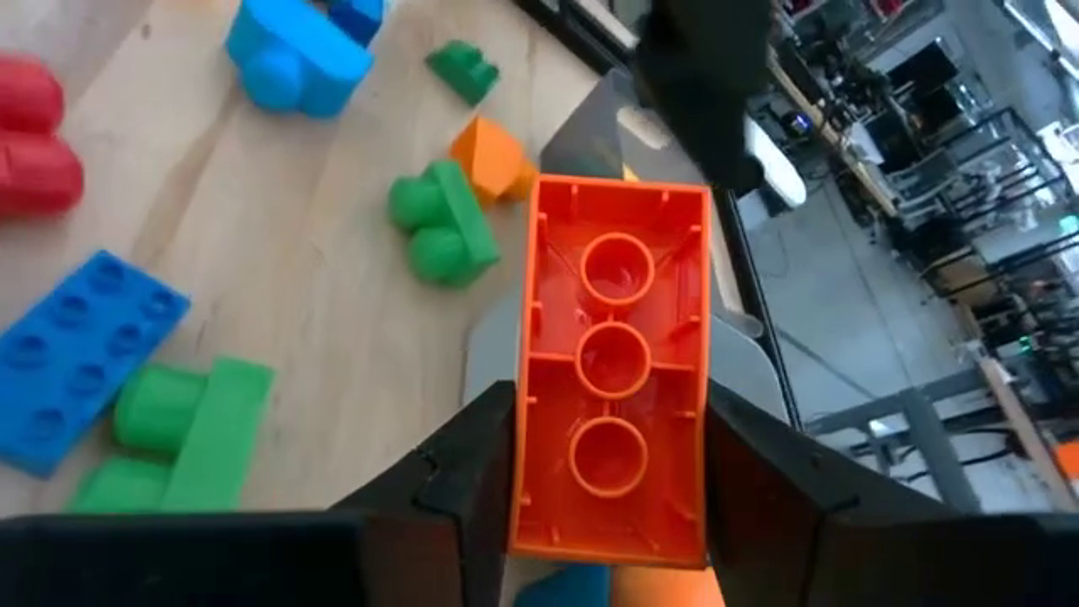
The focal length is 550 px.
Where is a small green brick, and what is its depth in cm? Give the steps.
Location: (459, 64)
Edges: (442, 48), (488, 90)
Apparent span = √((488 - 442)² + (90 - 48)²) = 62 px
True span ≈ 4.2 cm
Distance = focal length × true span / apparent span = 550 × 4.2 / 62 = 37.3 cm
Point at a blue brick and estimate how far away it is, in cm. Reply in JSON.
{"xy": [88, 336], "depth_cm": 16.6}
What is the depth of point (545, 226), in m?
0.102
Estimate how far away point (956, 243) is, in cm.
423.4
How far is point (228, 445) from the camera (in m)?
0.168
